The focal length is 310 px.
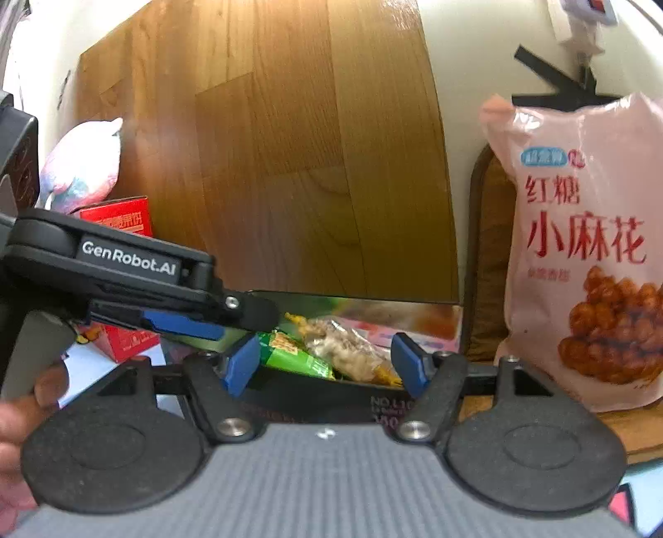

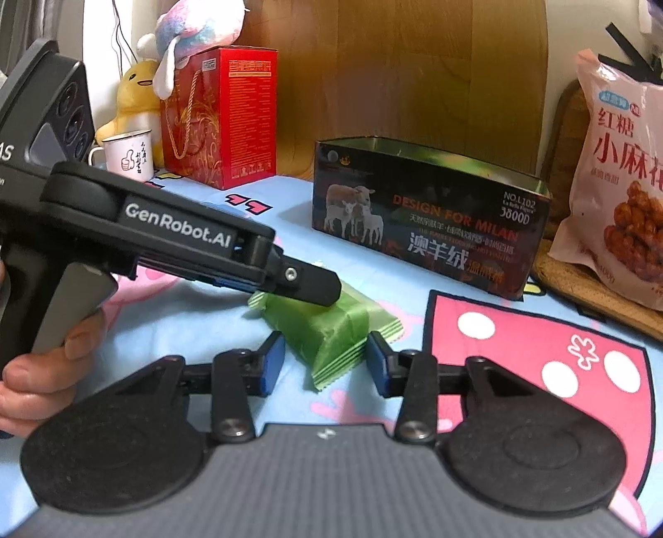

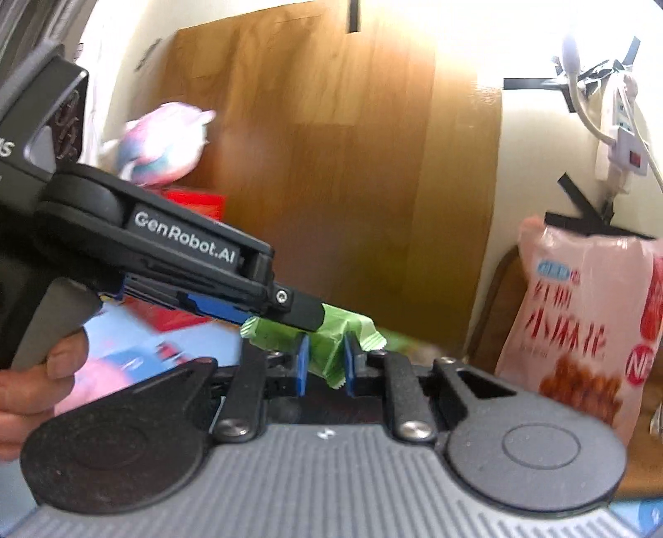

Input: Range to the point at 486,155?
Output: 287 millimetres.
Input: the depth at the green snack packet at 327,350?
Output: 133 millimetres.
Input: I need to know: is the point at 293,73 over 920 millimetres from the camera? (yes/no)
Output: No.
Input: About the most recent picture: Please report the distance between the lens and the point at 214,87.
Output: 442 millimetres.
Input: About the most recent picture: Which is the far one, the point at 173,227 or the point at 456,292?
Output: The point at 456,292.
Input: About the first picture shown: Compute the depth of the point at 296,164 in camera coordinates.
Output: 278 millimetres.
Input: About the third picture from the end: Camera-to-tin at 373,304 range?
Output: 247 millimetres.
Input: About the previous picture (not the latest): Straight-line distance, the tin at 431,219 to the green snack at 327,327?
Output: 128 millimetres.
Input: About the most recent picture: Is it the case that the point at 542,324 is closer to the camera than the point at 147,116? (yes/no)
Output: Yes.
